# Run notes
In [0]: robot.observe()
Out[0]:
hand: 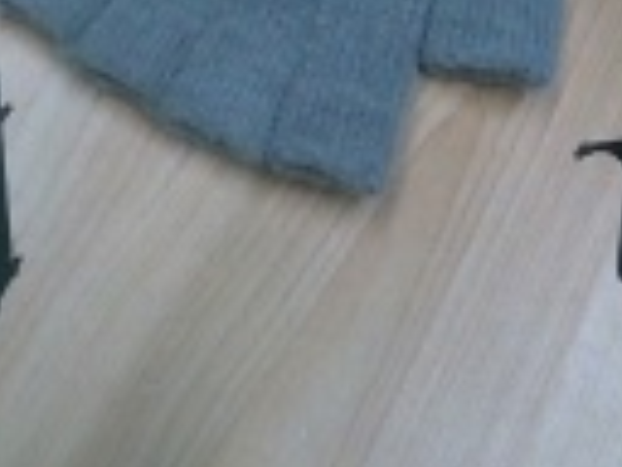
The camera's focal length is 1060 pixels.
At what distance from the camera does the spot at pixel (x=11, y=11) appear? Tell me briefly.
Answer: Estimated at 0.222 m.
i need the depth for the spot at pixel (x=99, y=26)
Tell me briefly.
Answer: It's roughly 0.217 m from the lens.
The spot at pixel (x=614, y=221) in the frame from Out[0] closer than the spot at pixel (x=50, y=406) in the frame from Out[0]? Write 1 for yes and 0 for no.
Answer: 0
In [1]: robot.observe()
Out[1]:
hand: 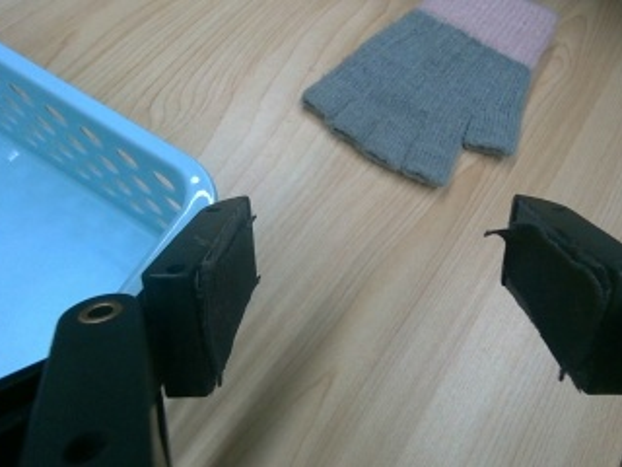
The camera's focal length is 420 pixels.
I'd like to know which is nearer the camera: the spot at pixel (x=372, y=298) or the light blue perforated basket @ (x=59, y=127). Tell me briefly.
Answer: The light blue perforated basket @ (x=59, y=127) is nearer.
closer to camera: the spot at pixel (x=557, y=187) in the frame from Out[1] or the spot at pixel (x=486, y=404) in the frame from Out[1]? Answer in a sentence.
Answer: That's the spot at pixel (x=486, y=404) in the frame from Out[1].
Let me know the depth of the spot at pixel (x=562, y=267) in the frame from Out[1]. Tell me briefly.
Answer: Roughly 0.077 m.
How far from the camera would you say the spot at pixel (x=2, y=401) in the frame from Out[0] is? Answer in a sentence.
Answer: The spot at pixel (x=2, y=401) in the frame from Out[0] sits about 0.195 m away.
